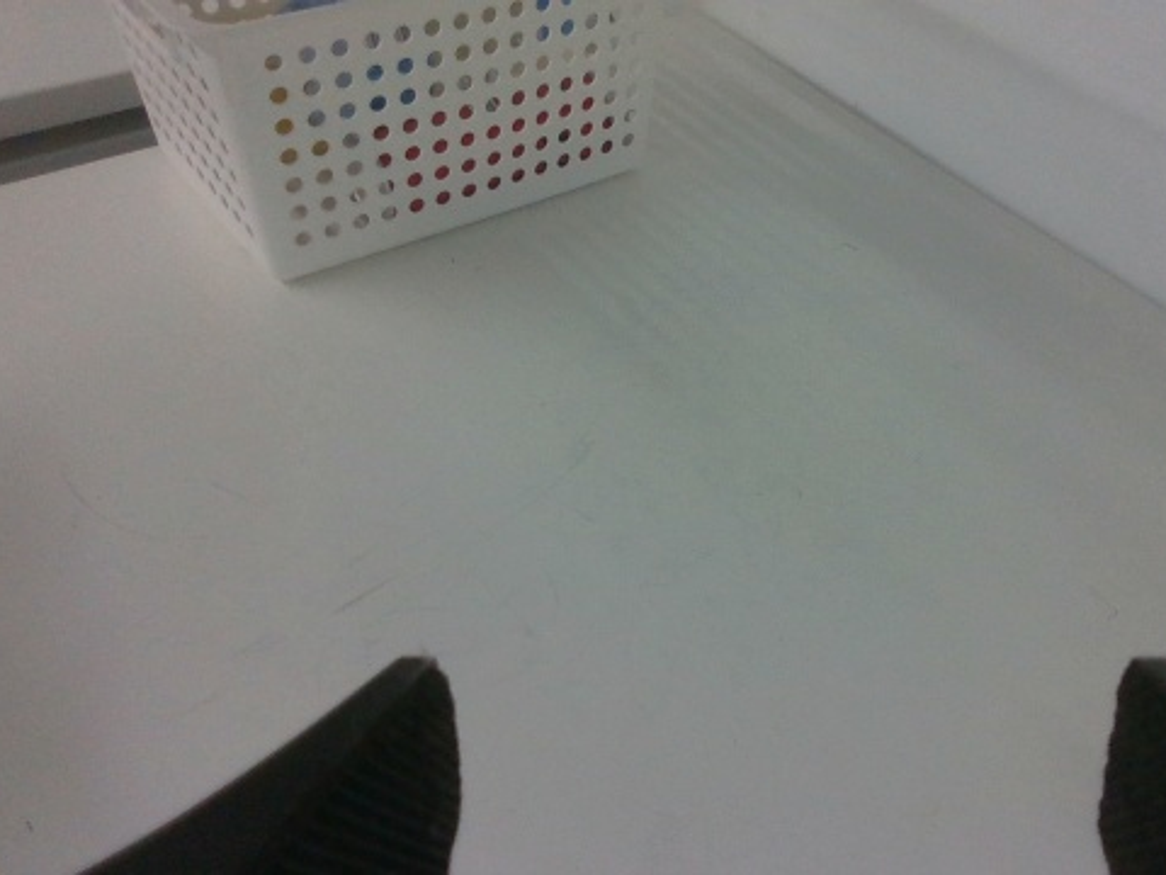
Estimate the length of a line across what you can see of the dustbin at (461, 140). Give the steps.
Real span ≈ 27.3 cm
Endpoints: (159, 140), (640, 140)
Span in the image = 640 − 159 = 481 px
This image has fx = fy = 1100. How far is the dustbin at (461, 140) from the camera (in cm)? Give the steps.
Depth = focal length × real span / span in the image = 1100 × 27.3 / 481 = 62.4 cm
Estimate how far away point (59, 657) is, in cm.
41.6
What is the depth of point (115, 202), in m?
0.624
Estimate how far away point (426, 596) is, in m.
0.454
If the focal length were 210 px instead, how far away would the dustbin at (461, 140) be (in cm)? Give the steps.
Depth = focal length × real span / span in the image = 210 × 27.3 / 481 = 11.9 cm
